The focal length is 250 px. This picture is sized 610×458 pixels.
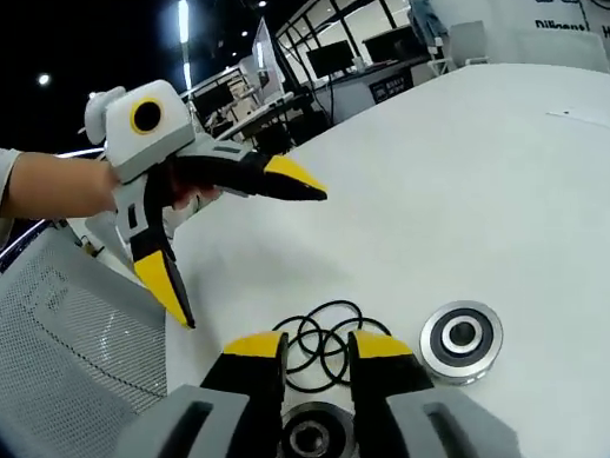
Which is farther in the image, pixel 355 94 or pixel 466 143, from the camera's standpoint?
pixel 355 94

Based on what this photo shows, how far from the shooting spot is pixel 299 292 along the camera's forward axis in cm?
19.3

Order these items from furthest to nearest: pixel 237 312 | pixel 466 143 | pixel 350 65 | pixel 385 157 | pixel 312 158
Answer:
pixel 350 65, pixel 312 158, pixel 385 157, pixel 466 143, pixel 237 312

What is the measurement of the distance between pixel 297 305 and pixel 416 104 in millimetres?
510

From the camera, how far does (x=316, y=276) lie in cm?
20.0

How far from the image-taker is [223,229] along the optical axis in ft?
1.224

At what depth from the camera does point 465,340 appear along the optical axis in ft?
0.288

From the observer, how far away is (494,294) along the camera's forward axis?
0.365 feet

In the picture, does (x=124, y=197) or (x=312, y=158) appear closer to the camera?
(x=124, y=197)

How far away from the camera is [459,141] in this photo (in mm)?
263

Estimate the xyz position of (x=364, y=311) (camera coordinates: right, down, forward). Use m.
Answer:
(0.038, 0.053, 0.152)

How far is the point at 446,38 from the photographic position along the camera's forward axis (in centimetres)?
146.0

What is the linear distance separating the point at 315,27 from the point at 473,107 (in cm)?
451.9

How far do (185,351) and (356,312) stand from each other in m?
0.156

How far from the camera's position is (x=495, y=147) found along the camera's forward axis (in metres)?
0.217

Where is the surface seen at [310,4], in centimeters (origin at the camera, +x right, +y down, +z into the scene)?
(6.5, -381.2, 296.3)

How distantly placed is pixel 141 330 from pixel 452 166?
0.383 meters

